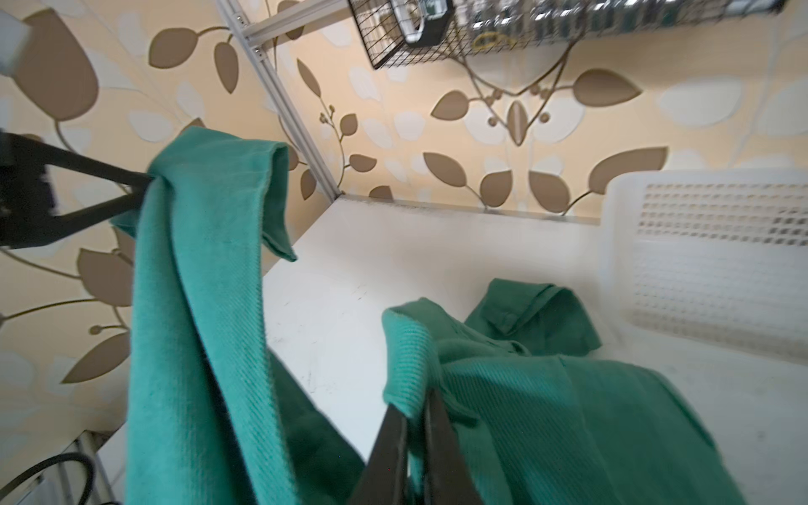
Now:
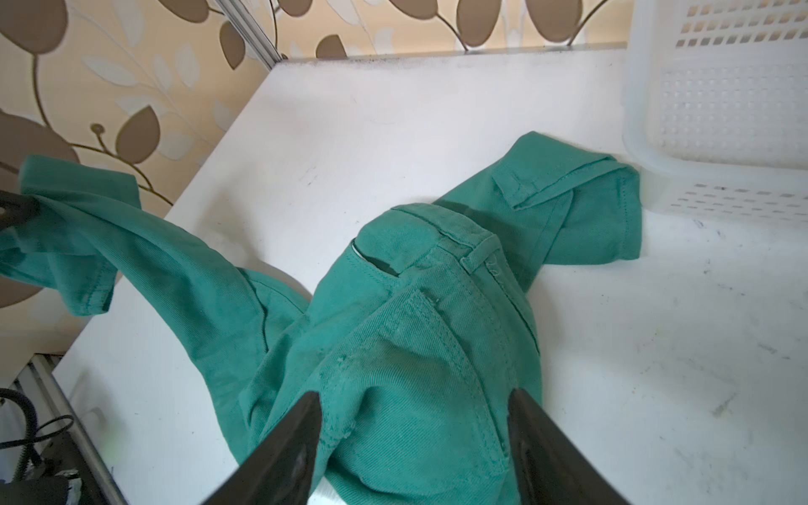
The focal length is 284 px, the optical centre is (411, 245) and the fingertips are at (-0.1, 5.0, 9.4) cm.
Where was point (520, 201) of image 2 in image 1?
[510, 327]
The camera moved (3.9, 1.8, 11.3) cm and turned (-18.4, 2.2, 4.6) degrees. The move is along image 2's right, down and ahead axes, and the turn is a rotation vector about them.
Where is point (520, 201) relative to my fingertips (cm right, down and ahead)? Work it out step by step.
Same point in image 1: (510, 327)
Lens distortion: small, but non-square pixels can throw off triangulation
Estimated depth ≈ 30.4 cm
Right of the camera ≈ 11.7 cm
Down from the camera ≈ -4.4 cm
Offset = (right, down, depth) - fingertips = (11.7, -4.4, 30.4) - (-0.1, 5.0, 9.4) = (11.8, -9.4, 21.0) cm
Would the fingertips close on that exact spot? no
